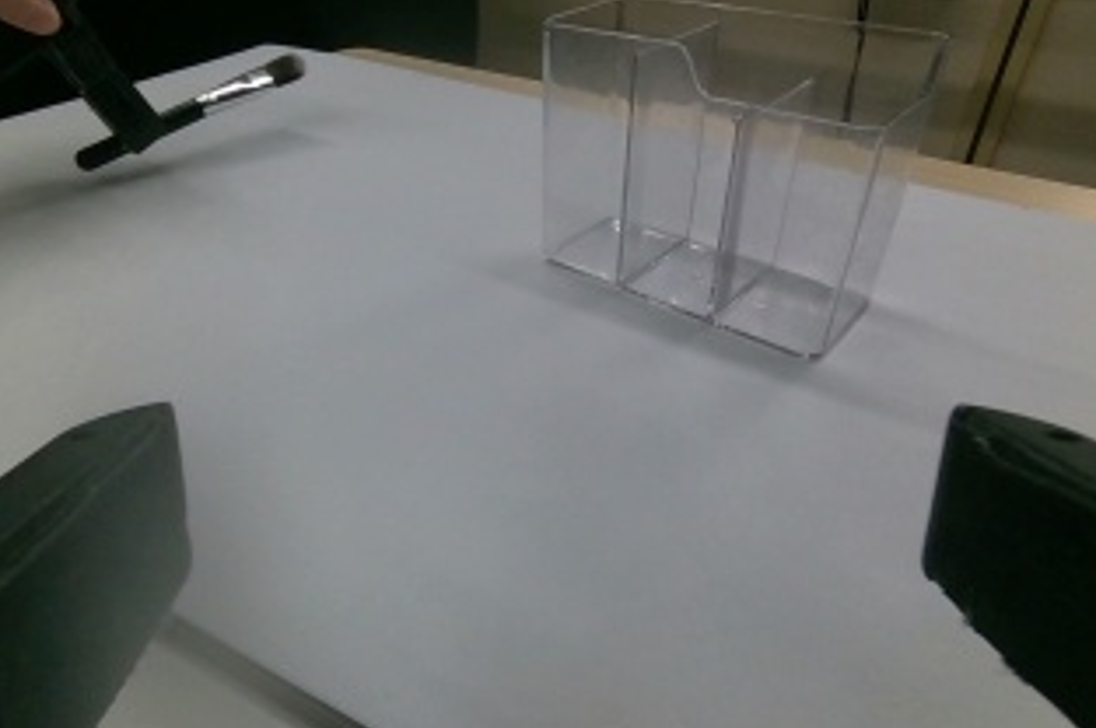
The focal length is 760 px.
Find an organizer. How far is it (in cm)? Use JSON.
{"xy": [737, 117], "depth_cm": 24.6}
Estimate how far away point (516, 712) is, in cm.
17.3
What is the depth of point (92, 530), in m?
0.07
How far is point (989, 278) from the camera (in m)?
0.32
